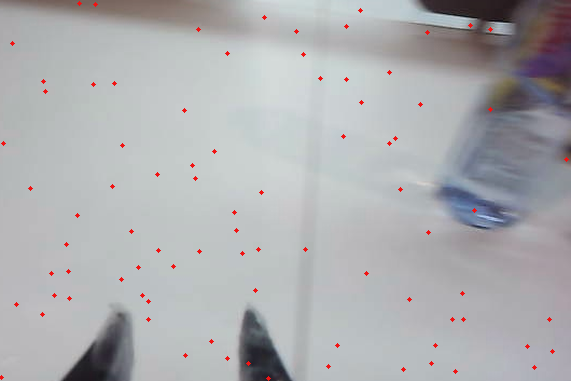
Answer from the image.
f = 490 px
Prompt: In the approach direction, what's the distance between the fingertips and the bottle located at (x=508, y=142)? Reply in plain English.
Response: About 215 millimeters.

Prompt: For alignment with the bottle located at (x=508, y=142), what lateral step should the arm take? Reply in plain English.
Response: Just about 186 millimeters right.

